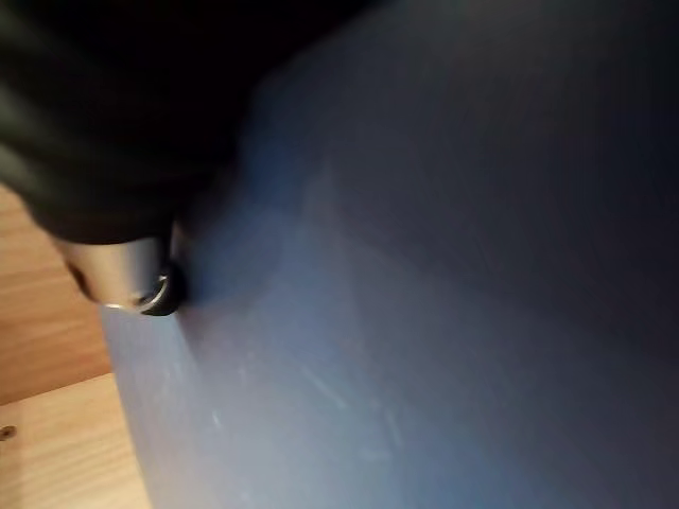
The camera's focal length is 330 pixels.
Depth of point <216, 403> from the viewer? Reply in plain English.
The depth of point <216, 403> is 9.6 centimeters.

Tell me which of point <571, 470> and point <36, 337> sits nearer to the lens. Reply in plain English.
Looking at point <571, 470> and point <36, 337>, what sits nearer the lens is point <571, 470>.

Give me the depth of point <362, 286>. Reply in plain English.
From where the picture was taken, point <362, 286> is about 5.0 centimeters away.

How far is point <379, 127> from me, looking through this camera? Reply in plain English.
Point <379, 127> has a depth from the camera of 4.4 centimeters.

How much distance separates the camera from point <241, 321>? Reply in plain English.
The picture puts point <241, 321> at a depth of 7.8 centimeters.

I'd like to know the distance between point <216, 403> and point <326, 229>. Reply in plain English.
The vector from point <216, 403> to point <326, 229> has a length of 6.9 centimeters.

